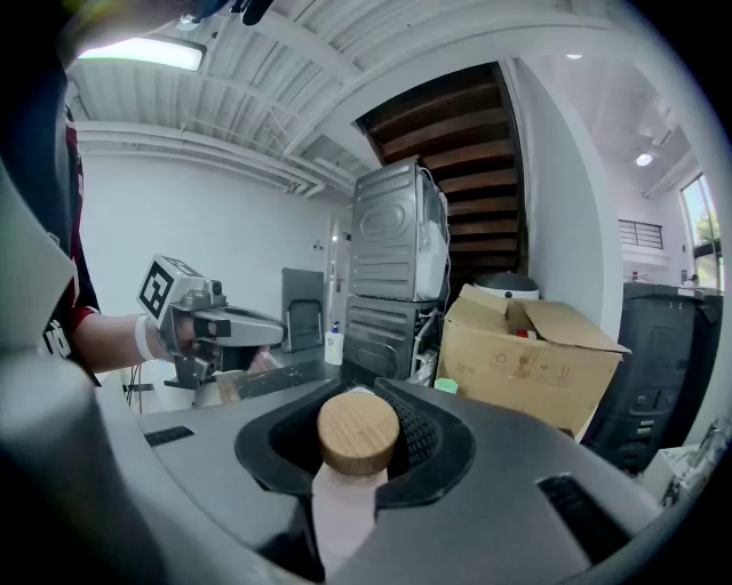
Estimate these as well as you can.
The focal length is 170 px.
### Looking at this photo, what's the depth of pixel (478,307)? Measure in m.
Looks like 0.761 m.

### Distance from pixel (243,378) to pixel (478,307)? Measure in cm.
That's roughly 105.4 cm.

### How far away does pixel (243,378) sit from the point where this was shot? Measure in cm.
Close to 50.9 cm.

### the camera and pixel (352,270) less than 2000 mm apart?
yes

